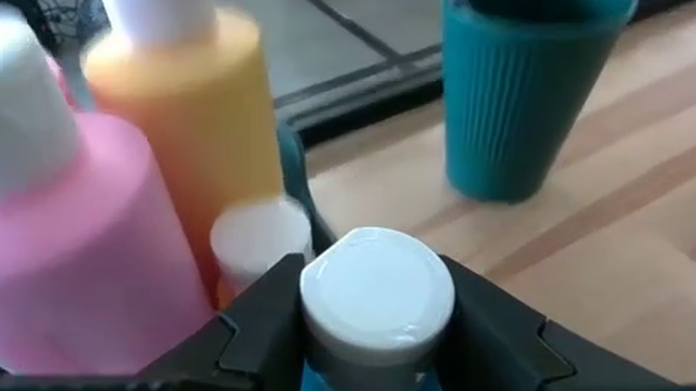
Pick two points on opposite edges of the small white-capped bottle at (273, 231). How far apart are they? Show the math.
Physical size ~ 2.6 cm
Endpoints: (218, 262), (306, 213)
Size in pixels = sqrt((306 - 218)**2 + (262 - 213)**2) = 101 px
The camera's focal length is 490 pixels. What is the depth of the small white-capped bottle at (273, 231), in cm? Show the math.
Depth = focal length * physical size / size in pixels = 490 * 2.6 / 101 = 12.6 cm
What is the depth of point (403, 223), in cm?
26.4
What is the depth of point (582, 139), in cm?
30.5
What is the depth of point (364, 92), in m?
0.33
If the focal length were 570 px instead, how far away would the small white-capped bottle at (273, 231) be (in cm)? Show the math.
Depth = focal length * physical size / size in pixels = 570 * 2.6 / 101 = 14.7 cm
